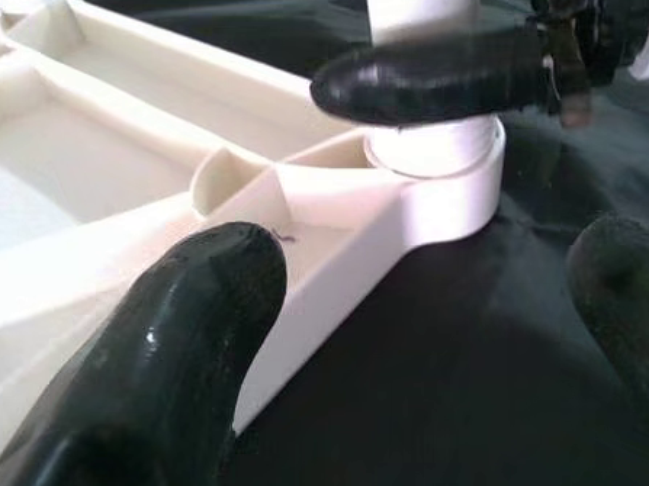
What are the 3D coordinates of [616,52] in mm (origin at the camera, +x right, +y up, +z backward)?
(89, 58, -170)

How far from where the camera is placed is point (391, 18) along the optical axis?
18.8 cm

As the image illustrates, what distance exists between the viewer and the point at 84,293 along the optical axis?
253 millimetres

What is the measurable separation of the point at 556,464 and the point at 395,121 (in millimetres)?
124

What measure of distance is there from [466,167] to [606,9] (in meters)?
0.082

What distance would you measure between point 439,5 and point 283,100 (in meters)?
0.124

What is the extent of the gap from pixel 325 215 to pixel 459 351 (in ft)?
0.260

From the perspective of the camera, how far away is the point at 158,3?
0.468 metres

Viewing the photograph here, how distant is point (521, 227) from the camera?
0.842ft

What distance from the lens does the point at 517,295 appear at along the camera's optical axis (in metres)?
0.235

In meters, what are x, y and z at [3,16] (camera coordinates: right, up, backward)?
(-0.202, 0.143, -0.384)

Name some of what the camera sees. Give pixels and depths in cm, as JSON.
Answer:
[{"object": "corner socket", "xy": [439, 171], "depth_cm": 23.0}]

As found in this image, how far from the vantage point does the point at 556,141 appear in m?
0.288

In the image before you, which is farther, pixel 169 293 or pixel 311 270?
pixel 311 270

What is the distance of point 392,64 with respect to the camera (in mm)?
179

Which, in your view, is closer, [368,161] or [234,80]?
[368,161]

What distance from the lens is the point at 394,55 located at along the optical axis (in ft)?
0.587

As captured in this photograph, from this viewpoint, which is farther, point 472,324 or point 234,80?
point 234,80
